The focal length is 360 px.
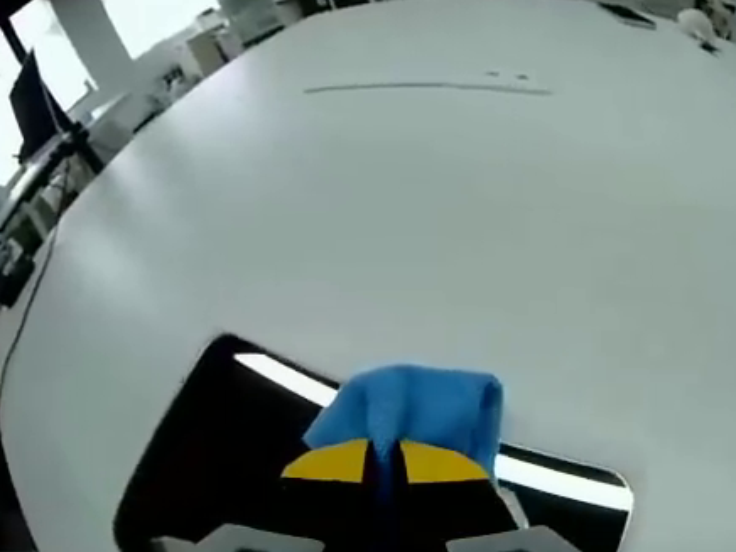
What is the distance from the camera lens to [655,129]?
0.217 meters

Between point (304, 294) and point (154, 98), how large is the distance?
5.157 metres

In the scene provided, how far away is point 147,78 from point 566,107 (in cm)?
519.2

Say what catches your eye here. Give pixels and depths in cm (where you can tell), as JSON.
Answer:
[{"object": "cloth", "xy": [411, 407], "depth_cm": 11.8}, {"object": "mirror", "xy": [203, 436]}, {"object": "white table", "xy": [515, 191], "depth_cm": 21.2}]

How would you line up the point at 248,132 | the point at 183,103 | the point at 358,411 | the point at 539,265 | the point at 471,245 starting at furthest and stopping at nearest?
the point at 183,103 > the point at 248,132 > the point at 471,245 > the point at 539,265 > the point at 358,411

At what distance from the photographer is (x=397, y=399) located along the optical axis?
119 mm

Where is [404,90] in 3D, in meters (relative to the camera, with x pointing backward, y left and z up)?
(-0.343, -0.038, 0.198)

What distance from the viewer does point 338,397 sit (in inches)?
5.22

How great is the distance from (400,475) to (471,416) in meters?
0.041

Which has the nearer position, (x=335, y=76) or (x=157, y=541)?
(x=157, y=541)

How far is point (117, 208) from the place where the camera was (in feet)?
1.302

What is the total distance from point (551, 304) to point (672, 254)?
0.299 feet

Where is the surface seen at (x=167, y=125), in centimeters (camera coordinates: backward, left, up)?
(-55.9, 37.9, 28.6)

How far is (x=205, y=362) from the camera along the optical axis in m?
0.190

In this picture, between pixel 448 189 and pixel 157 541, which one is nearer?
pixel 157 541

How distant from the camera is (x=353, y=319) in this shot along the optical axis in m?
0.187

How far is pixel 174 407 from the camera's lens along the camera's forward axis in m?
0.177

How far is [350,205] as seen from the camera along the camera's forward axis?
0.805 ft
